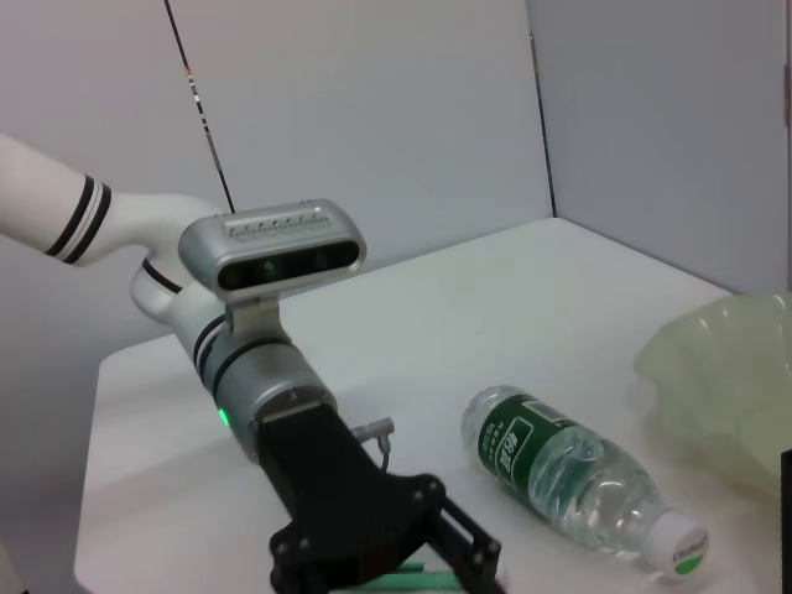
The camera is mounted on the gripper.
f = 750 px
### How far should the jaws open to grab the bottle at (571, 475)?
I'd say 5.9 centimetres.

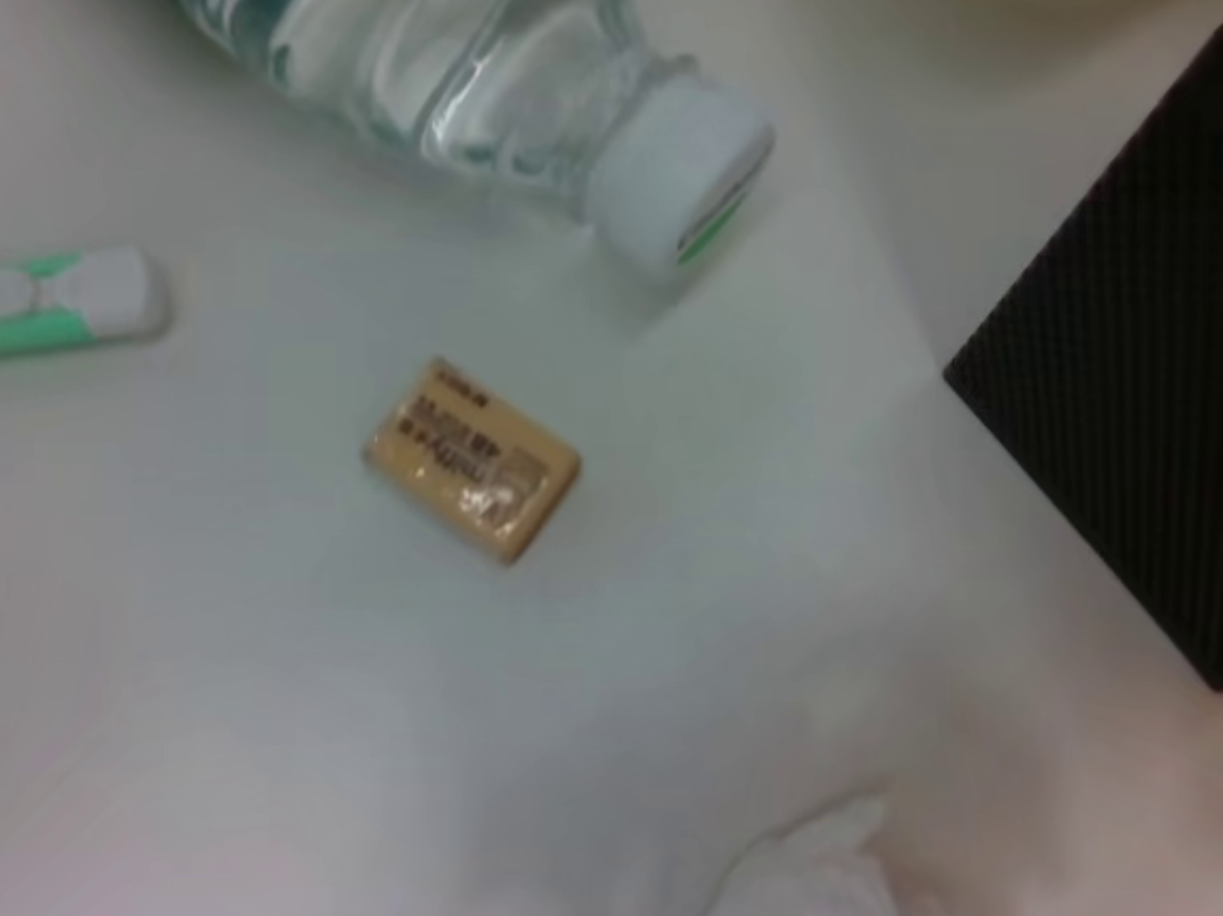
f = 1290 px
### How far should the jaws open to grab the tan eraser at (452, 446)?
I'd say 2.2 centimetres.

